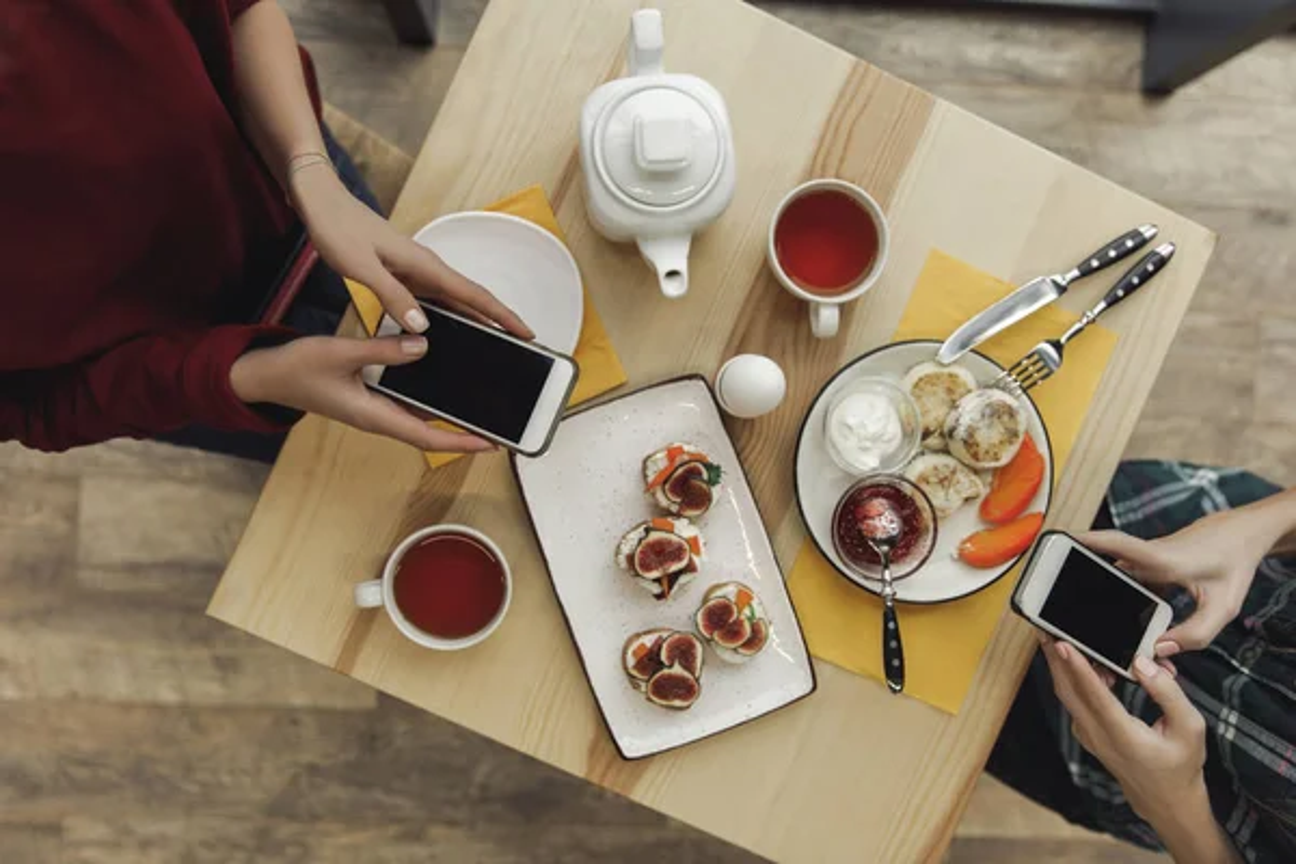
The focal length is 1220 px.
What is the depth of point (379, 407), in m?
0.85
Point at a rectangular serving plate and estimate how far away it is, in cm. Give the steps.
Pixel: (616, 605)
Opposite edges: (599, 407), (720, 731)
Size in pixels = √((720 − 599)² + (731 − 407)²) = 346 px
True size ≈ 27.1 cm
Distance from the camera = focal length × true size / size in pixels = 1220 × 27.1 / 346 = 95.6 cm
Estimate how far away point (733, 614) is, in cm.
94.6
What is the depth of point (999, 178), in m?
0.98
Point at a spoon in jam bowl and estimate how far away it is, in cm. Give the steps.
Pixel: (886, 549)
Opposite edges: (880, 476), (895, 692)
Size in pixels = √((895 − 880)² + (692 − 476)²) = 217 px
True size ≈ 16.7 cm
Distance from the camera = focal length × true size / size in pixels = 1220 × 16.7 / 217 = 93.9 cm
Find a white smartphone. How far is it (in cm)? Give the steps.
Pixel: (480, 381)
Opposite edges: (376, 333), (564, 407)
Size in pixels = √((564 − 376)² + (407 − 333)²) = 202 px
True size ≈ 14.2 cm
Distance from the camera = focal length × true size / size in pixels = 1220 × 14.2 / 202 = 85.8 cm
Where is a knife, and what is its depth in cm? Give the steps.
Pixel: (1040, 294)
Opposite edges: (936, 355), (1156, 227)
Size in pixels = √((1156 − 936)² + (355 − 227)²) = 255 px
True size ≈ 20.1 cm
Distance from the camera = focal length × true size / size in pixels = 1220 × 20.1 / 255 = 96.2 cm
